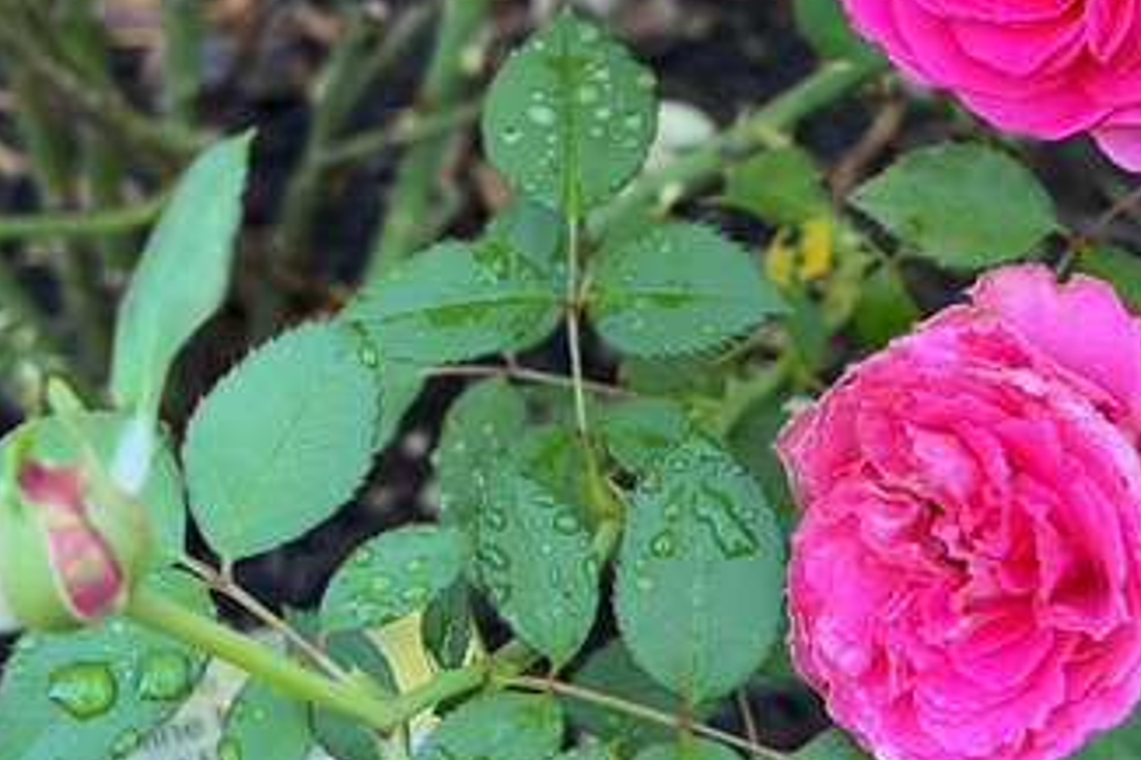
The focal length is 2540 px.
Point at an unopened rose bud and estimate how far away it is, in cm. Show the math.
Pixel: (61, 541)
Opposite edges: (22, 429), (89, 621)
Size in pixels = √((89 - 22)² + (621 - 429)²) = 203 px
Actual size ≈ 2.4 cm
Distance from the camera = focal length · actual size / size in pixels = 2540 · 2.4 / 203 = 30.0 cm
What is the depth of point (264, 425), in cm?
41.9
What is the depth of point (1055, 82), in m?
0.393
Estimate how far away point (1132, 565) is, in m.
0.416
